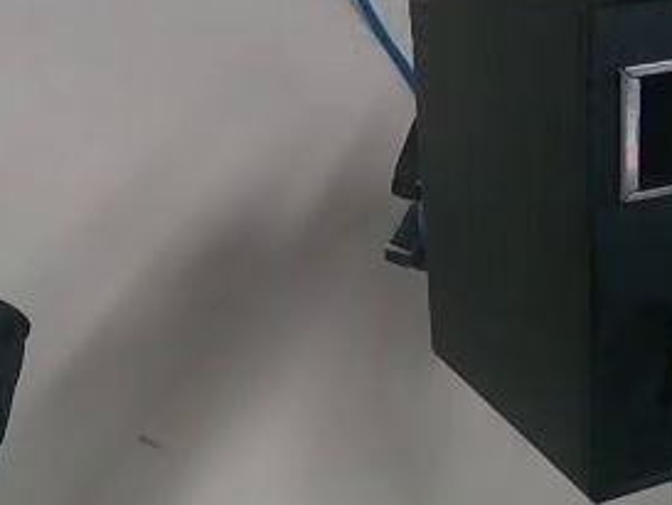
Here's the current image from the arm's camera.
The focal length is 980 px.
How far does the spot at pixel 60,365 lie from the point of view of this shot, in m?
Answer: roughly 0.213 metres
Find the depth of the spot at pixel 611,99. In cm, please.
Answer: roughly 11.3 centimetres
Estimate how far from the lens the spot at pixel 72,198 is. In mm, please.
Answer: roughly 252 millimetres
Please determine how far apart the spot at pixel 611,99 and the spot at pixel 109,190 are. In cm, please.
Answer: roughly 17.7 centimetres
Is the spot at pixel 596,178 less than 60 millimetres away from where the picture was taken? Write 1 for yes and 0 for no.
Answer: 0
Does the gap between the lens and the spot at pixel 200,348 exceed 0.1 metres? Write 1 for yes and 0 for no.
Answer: 1
